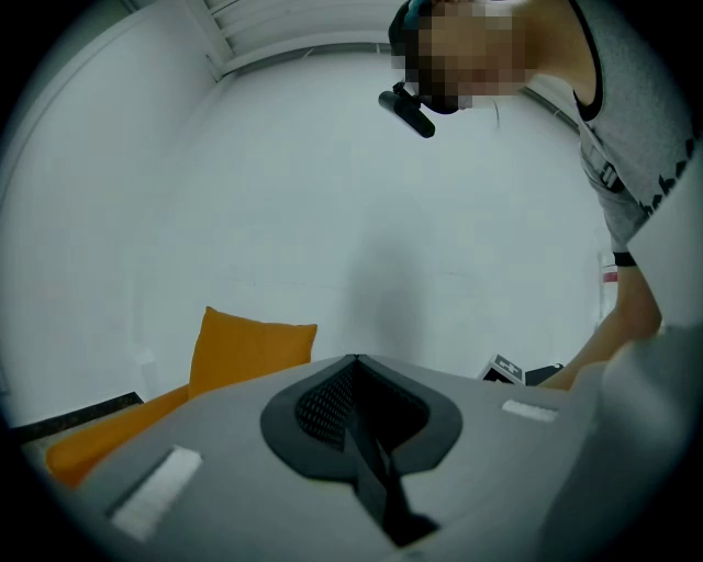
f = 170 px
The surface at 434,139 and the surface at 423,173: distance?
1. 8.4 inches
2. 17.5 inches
1. 8.4 inches
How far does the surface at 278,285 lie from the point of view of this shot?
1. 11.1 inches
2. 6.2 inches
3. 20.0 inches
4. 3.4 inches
3. 20.0 inches
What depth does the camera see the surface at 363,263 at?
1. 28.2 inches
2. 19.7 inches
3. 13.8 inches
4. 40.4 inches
2. 19.7 inches
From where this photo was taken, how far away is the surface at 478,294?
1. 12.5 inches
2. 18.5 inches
2. 18.5 inches
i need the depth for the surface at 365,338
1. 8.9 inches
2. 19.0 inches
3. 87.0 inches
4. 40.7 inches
2. 19.0 inches
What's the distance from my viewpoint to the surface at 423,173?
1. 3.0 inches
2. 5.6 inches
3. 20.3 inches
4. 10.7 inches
3. 20.3 inches
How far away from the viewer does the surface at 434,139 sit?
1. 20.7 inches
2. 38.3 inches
1. 20.7 inches
